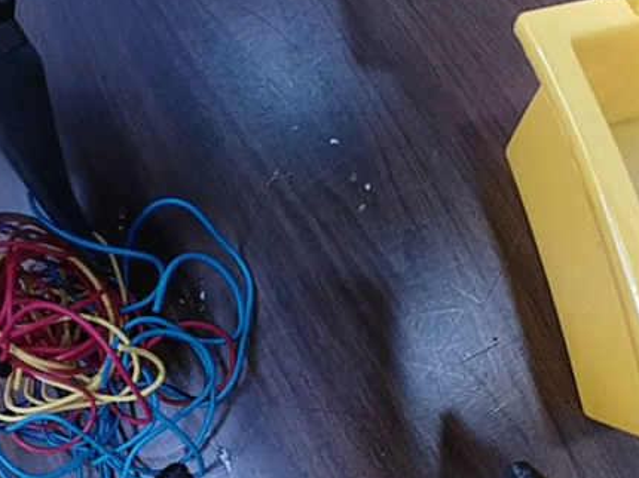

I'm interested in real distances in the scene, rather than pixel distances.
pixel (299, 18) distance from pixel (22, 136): 0.13 m
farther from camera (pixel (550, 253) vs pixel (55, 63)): pixel (55, 63)
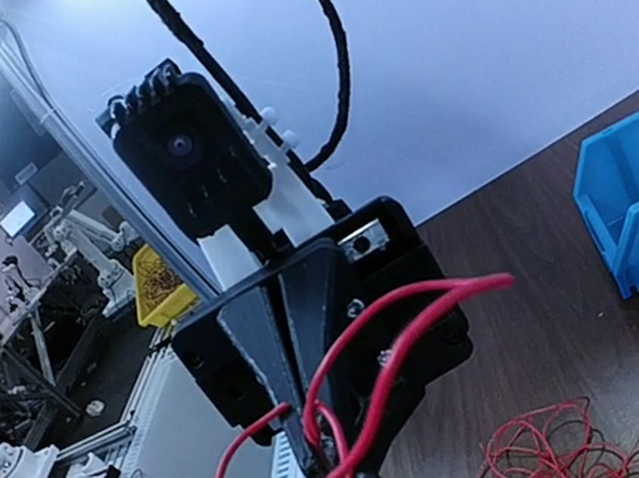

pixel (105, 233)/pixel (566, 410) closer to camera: pixel (566, 410)
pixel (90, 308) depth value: 4.02 m
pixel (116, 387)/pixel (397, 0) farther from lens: pixel (116, 387)
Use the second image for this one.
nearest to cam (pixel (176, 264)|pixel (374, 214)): pixel (374, 214)
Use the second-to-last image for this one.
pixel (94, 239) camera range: 0.16 m
